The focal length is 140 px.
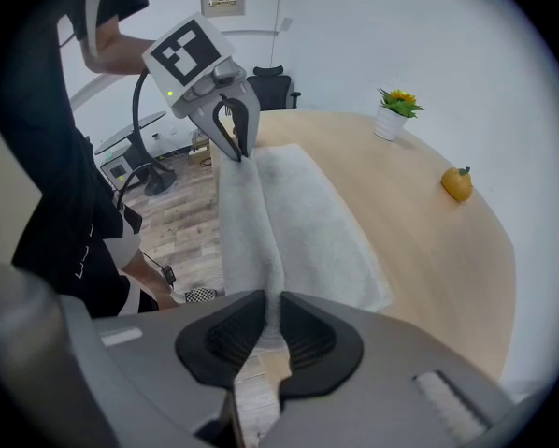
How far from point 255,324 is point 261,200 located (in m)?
0.128

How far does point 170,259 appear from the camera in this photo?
83.8cm

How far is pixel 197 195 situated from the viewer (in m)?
1.212

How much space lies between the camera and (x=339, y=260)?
0.134 meters

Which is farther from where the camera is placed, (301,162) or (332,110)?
(332,110)

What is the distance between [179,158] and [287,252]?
2.276 meters

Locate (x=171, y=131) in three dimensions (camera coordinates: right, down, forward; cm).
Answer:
(-147.1, -127.2, 142.6)

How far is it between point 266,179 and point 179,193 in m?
1.448

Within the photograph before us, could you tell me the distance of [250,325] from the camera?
0.271 feet

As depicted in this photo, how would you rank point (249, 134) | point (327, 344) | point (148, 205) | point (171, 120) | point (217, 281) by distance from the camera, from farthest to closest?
point (171, 120), point (148, 205), point (217, 281), point (249, 134), point (327, 344)

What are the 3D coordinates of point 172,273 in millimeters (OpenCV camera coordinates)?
(-584, 273, 634)

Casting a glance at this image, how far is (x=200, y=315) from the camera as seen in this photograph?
60mm

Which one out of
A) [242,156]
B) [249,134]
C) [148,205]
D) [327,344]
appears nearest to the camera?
[327,344]

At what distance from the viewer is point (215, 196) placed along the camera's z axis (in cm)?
120.6

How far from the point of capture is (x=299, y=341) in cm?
7.4

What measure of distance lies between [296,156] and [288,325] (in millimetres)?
253

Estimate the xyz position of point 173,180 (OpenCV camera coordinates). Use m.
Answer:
(-1.206, -0.491, 1.336)

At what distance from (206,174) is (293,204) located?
1.576 meters

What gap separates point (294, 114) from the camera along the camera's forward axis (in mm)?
431

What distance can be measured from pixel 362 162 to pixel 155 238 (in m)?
1.377

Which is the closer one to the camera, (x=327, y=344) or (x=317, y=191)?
(x=327, y=344)

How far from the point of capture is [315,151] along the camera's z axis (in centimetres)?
26.1

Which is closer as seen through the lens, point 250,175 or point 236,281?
point 236,281
